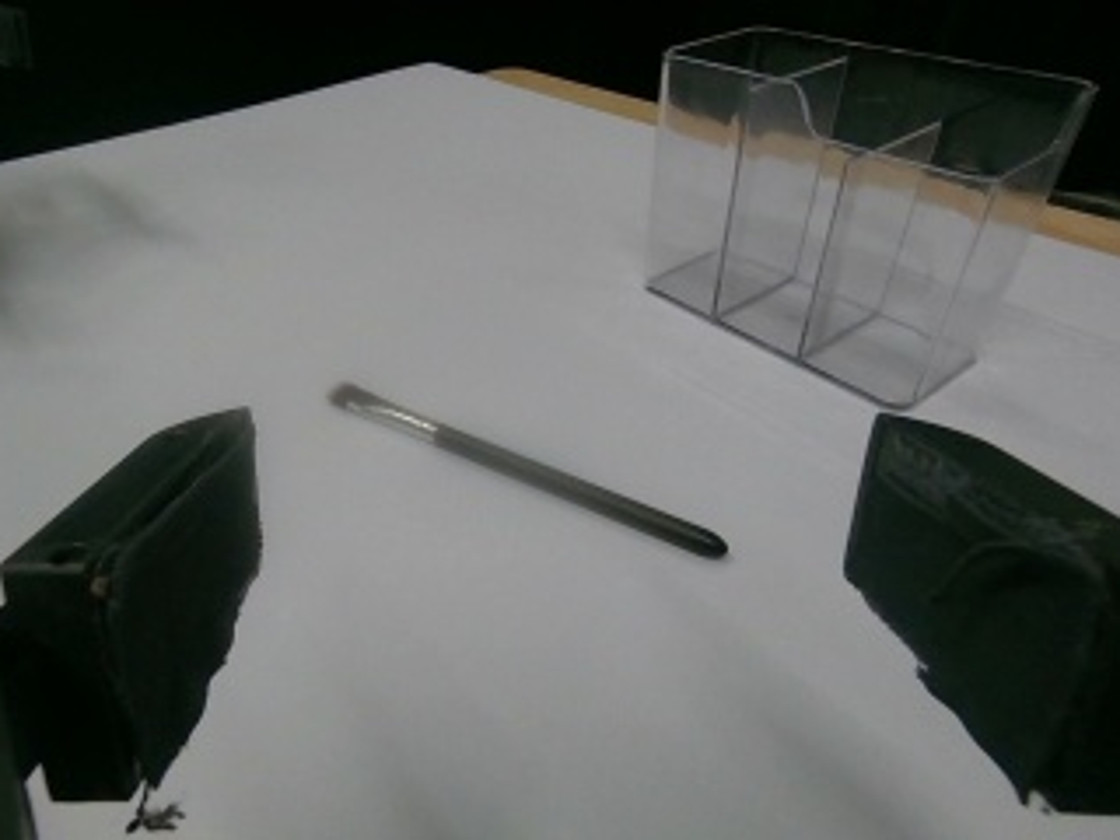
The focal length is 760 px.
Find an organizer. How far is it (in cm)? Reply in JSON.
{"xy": [859, 162], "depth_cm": 24.2}
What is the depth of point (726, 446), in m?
0.261
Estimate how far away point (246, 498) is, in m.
0.081
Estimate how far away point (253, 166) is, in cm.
50.1
